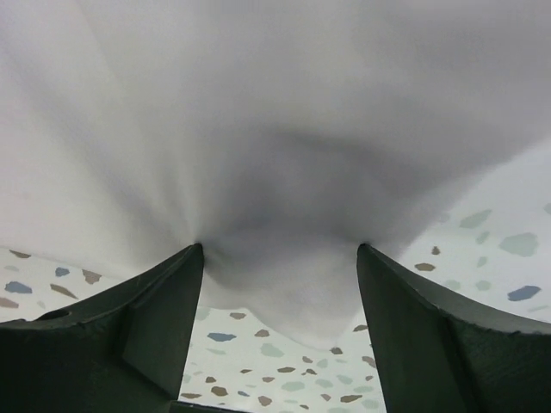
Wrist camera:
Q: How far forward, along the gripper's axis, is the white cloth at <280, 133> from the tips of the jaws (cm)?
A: 2.4
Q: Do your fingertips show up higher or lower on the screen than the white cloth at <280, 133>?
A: lower
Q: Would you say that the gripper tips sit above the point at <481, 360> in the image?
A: yes
